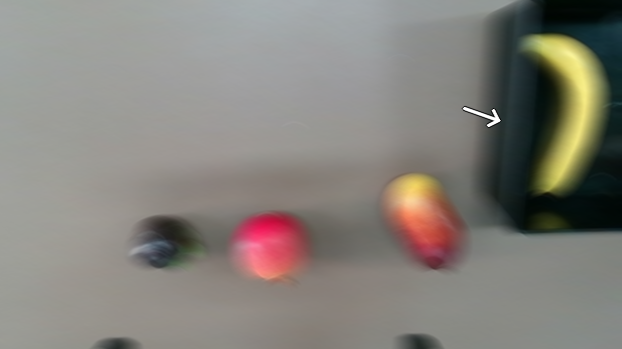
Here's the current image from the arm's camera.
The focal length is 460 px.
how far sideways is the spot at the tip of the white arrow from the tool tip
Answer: From here, 22.9 cm to the right.
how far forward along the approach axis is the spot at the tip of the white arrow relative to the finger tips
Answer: 35.5 cm in the pointing direction.
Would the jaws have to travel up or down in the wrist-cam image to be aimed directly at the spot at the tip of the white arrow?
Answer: Go up.
